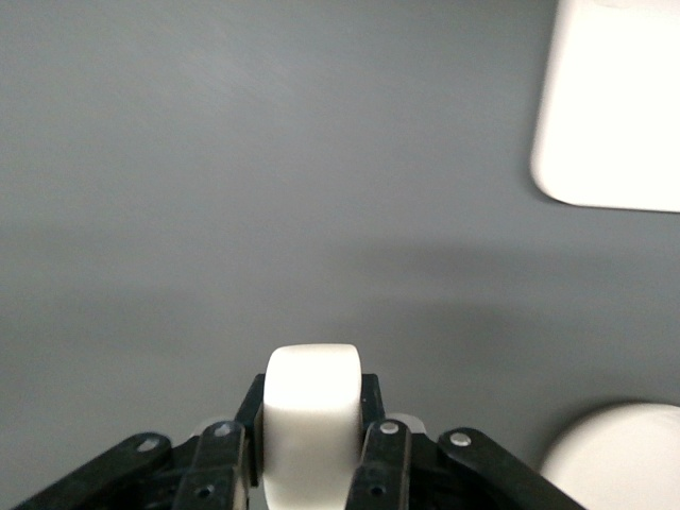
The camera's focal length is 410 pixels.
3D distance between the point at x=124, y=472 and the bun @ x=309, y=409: 6.0 cm
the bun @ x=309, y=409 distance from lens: 14.3 cm
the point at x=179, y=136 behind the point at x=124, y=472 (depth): 25.6 cm
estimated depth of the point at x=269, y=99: 34.7 cm
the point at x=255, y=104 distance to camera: 34.9 cm
